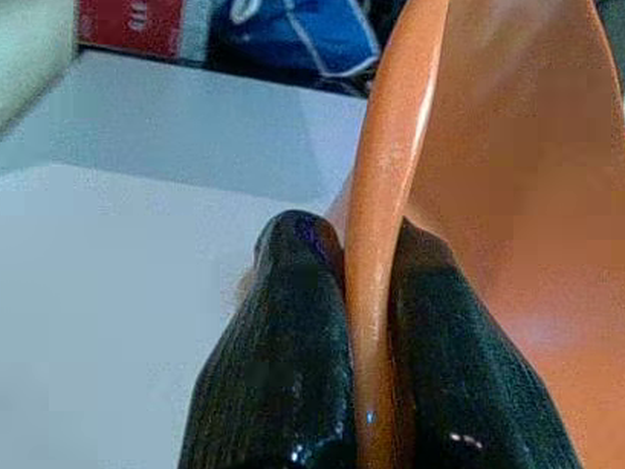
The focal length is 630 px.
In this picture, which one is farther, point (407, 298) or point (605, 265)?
point (605, 265)

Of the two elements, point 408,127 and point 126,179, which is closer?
point 408,127

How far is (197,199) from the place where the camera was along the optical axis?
1.642 feet

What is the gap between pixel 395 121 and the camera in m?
0.079

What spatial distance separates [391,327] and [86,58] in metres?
0.811

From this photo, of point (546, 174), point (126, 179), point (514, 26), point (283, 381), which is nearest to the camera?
point (283, 381)

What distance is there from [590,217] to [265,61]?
81.5 cm

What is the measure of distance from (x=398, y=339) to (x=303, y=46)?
3.005ft

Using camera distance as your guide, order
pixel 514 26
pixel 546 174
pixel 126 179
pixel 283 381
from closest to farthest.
pixel 283 381 < pixel 514 26 < pixel 546 174 < pixel 126 179

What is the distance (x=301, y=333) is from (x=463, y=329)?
17 millimetres

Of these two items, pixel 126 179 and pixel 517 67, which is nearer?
pixel 517 67

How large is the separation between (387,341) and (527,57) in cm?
10.7

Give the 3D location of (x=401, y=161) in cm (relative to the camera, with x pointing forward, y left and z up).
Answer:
(7.7, -1.1, 0.9)

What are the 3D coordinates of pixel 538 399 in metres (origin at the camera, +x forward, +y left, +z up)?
(0.063, -0.022, -0.016)

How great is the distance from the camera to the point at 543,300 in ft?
0.629

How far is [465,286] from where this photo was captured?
2.81 inches

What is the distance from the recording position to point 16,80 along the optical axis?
0.614 meters

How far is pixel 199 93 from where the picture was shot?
30.26 inches

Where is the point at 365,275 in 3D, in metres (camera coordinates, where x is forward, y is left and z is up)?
(0.072, -0.006, -0.005)

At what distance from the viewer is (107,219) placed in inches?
17.33

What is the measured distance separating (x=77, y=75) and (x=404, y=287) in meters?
0.747

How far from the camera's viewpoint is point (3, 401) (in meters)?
0.281

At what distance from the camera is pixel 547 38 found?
0.147 m
